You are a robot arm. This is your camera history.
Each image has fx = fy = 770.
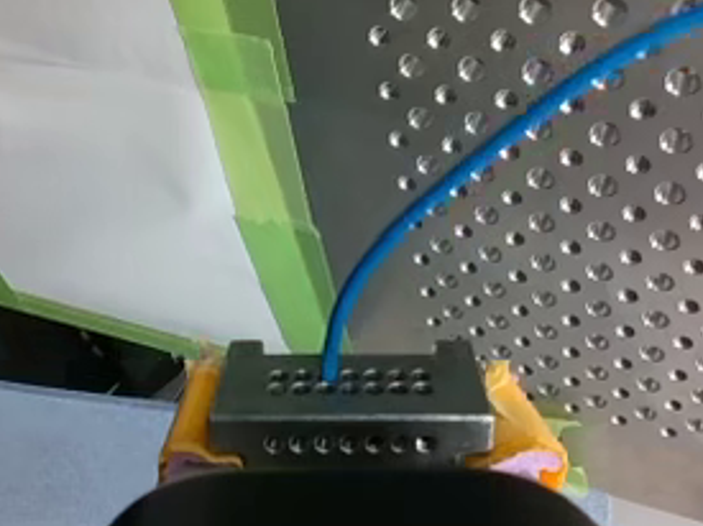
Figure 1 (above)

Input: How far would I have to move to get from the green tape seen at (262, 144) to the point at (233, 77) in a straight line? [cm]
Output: 3.1 cm
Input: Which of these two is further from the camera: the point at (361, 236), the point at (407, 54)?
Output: the point at (361, 236)
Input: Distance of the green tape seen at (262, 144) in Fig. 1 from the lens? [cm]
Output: 30.9 cm
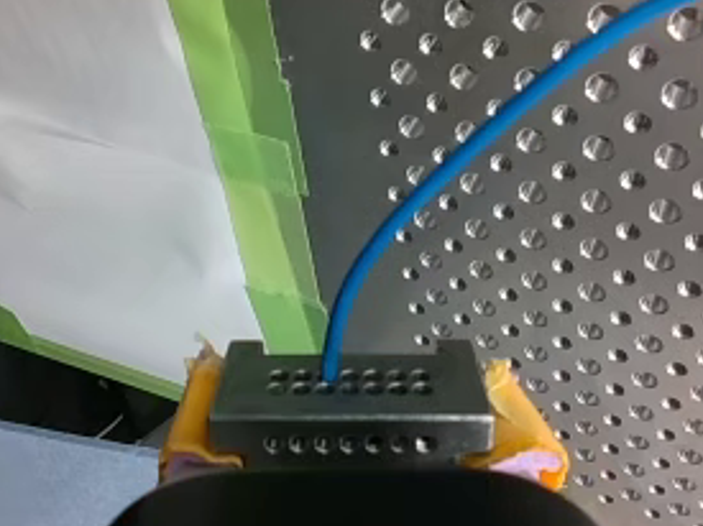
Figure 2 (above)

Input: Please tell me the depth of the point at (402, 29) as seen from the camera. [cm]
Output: 23.3 cm
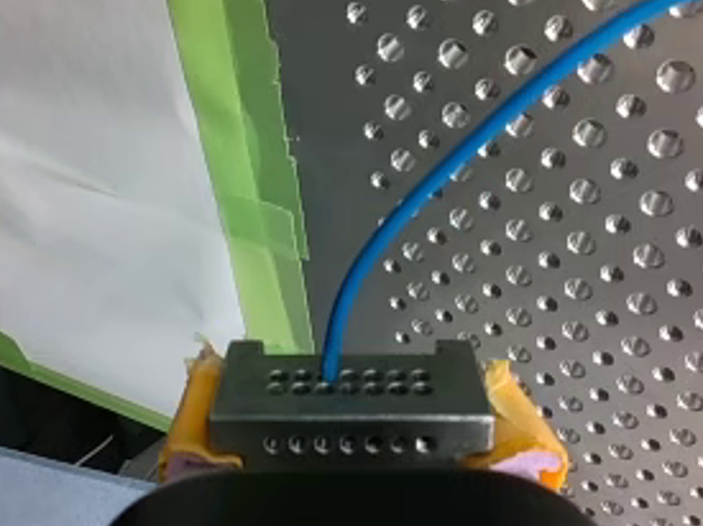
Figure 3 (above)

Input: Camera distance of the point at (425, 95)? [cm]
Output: 23.8 cm
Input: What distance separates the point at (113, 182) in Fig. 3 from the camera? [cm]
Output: 36.4 cm
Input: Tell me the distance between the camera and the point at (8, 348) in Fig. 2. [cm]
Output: 87.1 cm
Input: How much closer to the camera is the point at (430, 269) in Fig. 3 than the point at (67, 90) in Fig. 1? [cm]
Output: 6.3 cm
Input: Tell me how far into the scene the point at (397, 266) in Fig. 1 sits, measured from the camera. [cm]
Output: 32.8 cm
